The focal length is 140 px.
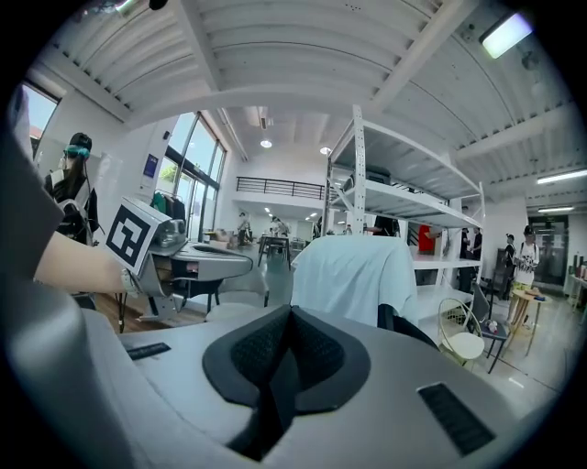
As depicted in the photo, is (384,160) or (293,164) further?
(293,164)

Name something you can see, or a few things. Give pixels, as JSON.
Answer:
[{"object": "garment", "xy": [356, 276]}]

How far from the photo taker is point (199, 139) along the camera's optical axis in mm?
3795

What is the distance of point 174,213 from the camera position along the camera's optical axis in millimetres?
2729

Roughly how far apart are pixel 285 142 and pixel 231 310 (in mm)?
7094

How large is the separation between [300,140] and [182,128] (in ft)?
15.884

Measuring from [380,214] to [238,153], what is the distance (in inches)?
293.13

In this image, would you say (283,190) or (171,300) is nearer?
(171,300)

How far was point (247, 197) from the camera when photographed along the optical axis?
6.864 metres

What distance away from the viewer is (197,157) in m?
3.972

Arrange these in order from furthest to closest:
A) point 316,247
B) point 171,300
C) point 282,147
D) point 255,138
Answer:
point 282,147 > point 255,138 > point 316,247 > point 171,300

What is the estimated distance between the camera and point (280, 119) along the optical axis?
4.426 meters

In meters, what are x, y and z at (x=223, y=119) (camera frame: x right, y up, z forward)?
(-2.539, 4.155, 3.902)

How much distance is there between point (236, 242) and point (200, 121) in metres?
5.059

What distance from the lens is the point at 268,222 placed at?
22.925 ft

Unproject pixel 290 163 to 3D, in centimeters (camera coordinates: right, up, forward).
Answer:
(-14.6, 364.8, 679.2)

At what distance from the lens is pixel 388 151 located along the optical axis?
882 millimetres

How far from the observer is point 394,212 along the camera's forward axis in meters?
1.143
